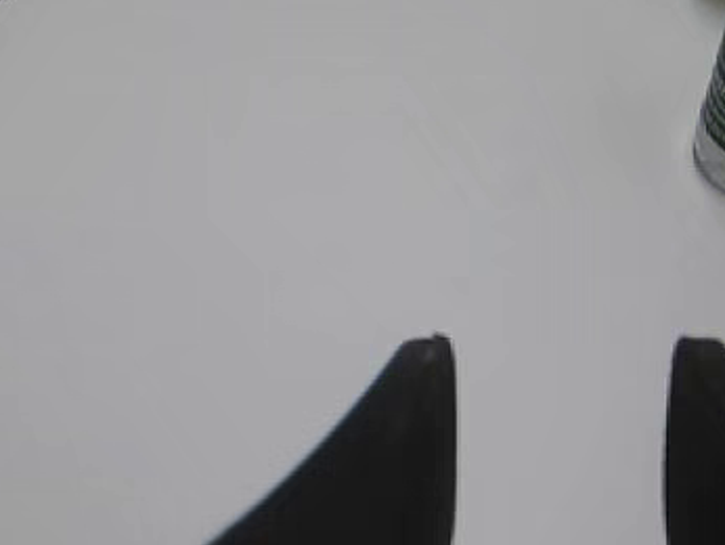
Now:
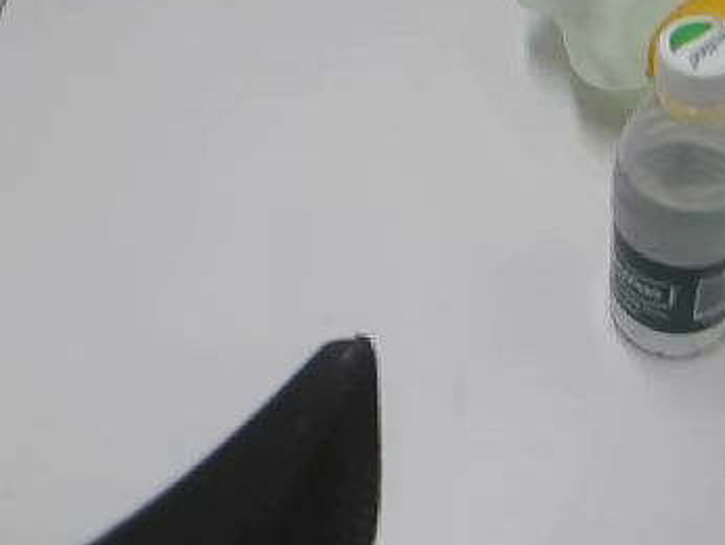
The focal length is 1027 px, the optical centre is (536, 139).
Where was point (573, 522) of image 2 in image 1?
[621, 311]
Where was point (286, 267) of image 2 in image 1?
[386, 44]
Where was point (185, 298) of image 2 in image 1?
[287, 48]
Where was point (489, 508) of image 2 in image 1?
[542, 280]
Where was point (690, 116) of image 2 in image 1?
out of view
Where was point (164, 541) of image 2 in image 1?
on the gripper
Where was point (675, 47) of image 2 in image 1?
out of view
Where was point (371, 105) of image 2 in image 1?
out of view
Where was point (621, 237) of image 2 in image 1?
out of view
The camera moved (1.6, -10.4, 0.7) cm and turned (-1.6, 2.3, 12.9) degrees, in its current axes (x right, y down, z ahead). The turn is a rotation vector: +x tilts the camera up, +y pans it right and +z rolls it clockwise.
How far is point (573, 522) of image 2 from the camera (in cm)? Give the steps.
In image 1: (621, 311)
Lens distortion: small
Without the rotation = (621, 311) rotated by (1.6, -2.3, -12.9) degrees = (612, 263)
Parallax in y = 263 - 522 = -259 px
Pixels from centre = 263 - 139 = 124 px
Depth = (focal length · move down - pixels from centre · move ahead) / parallax = (1027 · (-10.4) - 124 · 0.7) / (-259) = (-10680.8 - 86.8) / (-259) = -10767.6 / (-259) = 41.6 cm
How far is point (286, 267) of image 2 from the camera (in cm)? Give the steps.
In image 1: (386, 44)
Lens distortion: small
Without the rotation = (386, 44) rotated by (1.6, -2.3, -12.9) degrees = (323, 55)
Parallax in y = 55 - 267 = -212 px
Pixels from centre = 55 - 139 = -84 px
Depth = (focal length · move down - pixels from centre · move ahead) / parallax = (1027 · (-10.4) - (-84) · 0.7) / (-212) = (-10680.8 - (-58.8)) / (-212) = -10622 / (-212) = 50.1 cm
